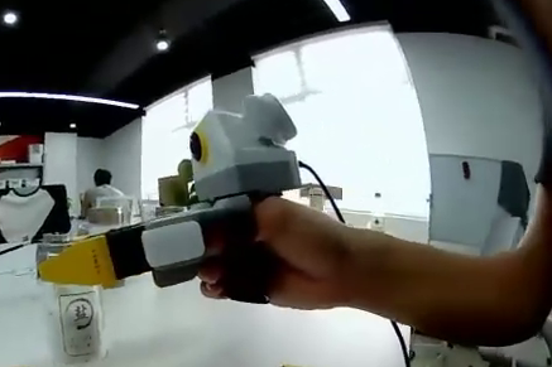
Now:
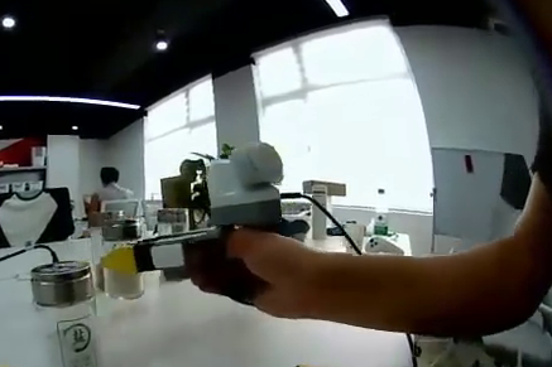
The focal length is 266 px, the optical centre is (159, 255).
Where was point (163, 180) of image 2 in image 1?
[160, 180]
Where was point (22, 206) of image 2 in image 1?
[19, 202]
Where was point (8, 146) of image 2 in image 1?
[5, 143]
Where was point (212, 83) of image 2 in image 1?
[212, 85]
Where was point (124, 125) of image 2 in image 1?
[122, 124]
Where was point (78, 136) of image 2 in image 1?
[76, 134]
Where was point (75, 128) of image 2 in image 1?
[73, 125]
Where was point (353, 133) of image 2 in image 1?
[351, 137]
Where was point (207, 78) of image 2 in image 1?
[207, 79]
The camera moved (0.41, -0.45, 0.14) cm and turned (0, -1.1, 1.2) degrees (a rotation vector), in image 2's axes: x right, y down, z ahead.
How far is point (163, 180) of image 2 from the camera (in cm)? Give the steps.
Match in image 1: (160, 180)
Lens distortion: small
Corrected for the turn = (160, 180) rotated by (0, 1.1, -1.2) degrees = (164, 180)
Parallax in x = 164 − 163 = 1 px, too small to triangulate
Estimated depth ≈ 110.2 cm
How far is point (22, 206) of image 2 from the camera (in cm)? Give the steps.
Match in image 1: (19, 202)
Lens distortion: too large to triangulate
Estimated depth ≈ 112.9 cm
